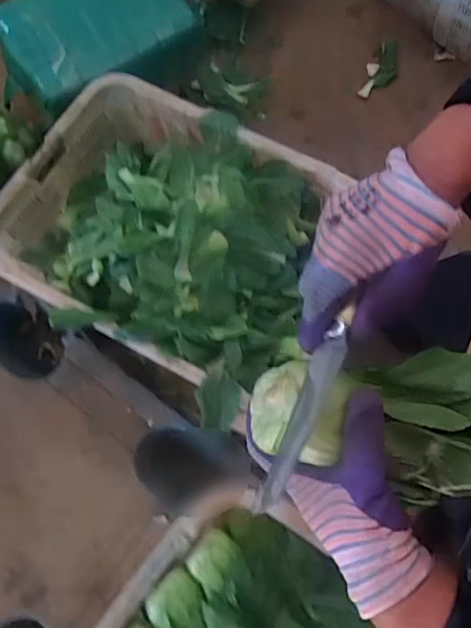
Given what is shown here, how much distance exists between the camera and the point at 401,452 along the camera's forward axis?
0.352 meters

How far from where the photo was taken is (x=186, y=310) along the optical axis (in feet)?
3.159

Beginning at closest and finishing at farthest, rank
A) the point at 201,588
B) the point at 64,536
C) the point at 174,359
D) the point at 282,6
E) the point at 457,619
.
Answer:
the point at 457,619, the point at 201,588, the point at 174,359, the point at 64,536, the point at 282,6

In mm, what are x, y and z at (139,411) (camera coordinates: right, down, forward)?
(-184, 188, 1149)

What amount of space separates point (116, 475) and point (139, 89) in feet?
2.551

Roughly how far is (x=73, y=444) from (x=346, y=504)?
90.3 centimetres

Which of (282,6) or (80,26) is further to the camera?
(282,6)

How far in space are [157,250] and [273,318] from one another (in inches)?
9.74

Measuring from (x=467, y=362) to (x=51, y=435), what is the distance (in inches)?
38.65

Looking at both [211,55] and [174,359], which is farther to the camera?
[211,55]

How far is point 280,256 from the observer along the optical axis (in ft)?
3.278

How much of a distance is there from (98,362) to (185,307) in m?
0.298

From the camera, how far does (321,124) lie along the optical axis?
1389 mm

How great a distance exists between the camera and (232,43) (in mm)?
1484

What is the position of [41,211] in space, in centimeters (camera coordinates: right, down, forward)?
(-39.5, -22.4, 115.6)

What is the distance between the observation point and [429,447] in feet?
1.225

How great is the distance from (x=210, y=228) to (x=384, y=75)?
2.778 ft

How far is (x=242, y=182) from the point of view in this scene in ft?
3.219

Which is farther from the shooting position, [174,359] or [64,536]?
[64,536]

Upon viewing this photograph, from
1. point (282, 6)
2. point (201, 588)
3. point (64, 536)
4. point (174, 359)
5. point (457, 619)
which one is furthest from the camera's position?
point (282, 6)

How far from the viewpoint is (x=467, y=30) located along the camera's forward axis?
129.3cm

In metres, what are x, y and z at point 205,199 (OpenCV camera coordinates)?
(-0.051, -0.228, 1.030)

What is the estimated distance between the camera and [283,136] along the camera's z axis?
4.598 ft
